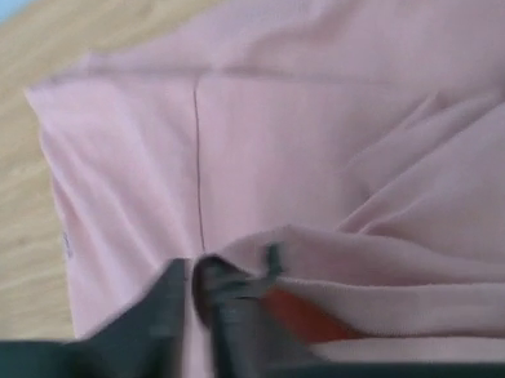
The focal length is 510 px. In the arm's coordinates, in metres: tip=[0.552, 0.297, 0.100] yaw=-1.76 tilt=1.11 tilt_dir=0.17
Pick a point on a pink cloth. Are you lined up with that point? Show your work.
Pink cloth: pixel (394, 111)
Spot straight below the gripper: (291, 276)
Error right in the image ≈ 0.041 m
Error up in the image ≈ 0.061 m
Image right, in the arm's axes = (cos(yaw), sin(yaw)) = (cos(-1.76), sin(-1.76)) = (-0.188, -0.982)
Image up, in the arm's axes = (-sin(yaw), cos(yaw)) = (0.982, -0.188)
Move = error right · image right + error up · image up = 0.041 · (-0.188, -0.982) + 0.061 · (0.982, -0.188) = (0.052, -0.052) m
Target = tip + move = (0.552, 0.297) + (0.052, -0.052) = (0.604, 0.245) m
Length of the move = √(0.052² + (-0.052)²) = 0.074 m
Lined up (within 0.02 m)? 0.074 ≥ 0.02, so no
